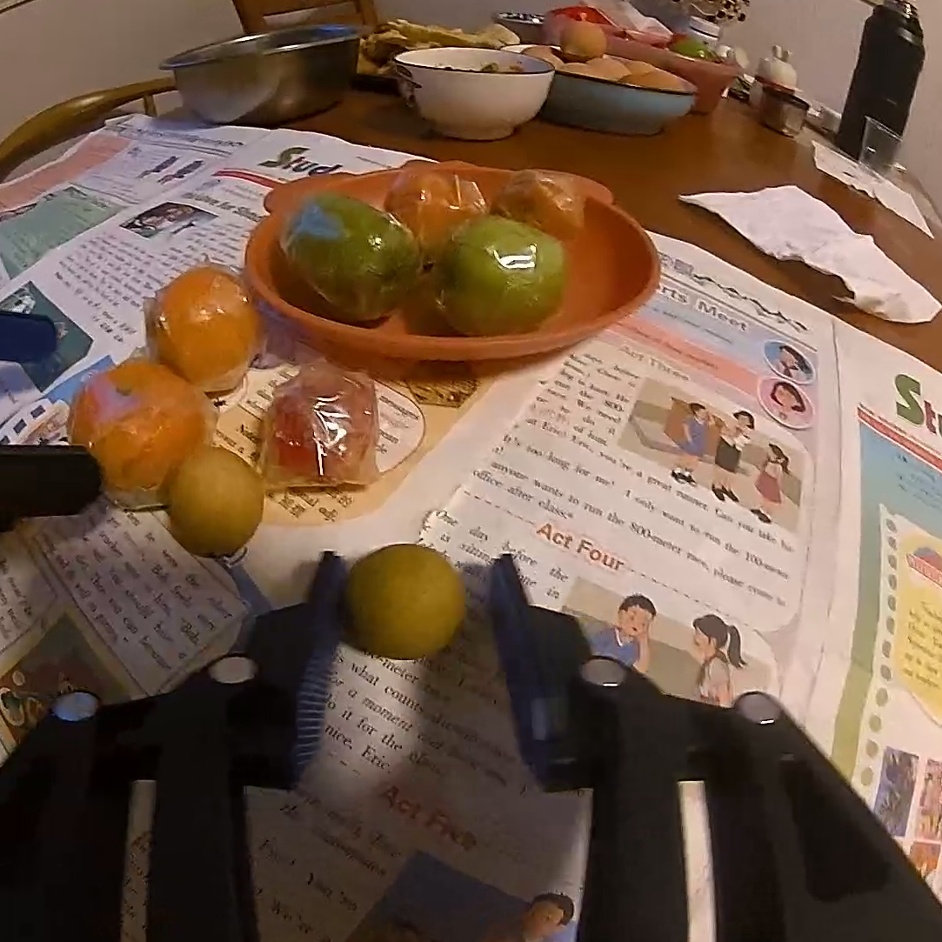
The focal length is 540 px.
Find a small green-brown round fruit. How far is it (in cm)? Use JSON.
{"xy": [405, 597], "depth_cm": 10.6}
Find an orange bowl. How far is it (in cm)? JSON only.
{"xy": [613, 263], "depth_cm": 20.0}
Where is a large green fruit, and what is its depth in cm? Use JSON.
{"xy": [502, 271], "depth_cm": 15.8}
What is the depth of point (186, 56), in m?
0.373
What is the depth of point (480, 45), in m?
0.424
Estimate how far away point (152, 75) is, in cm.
88.4
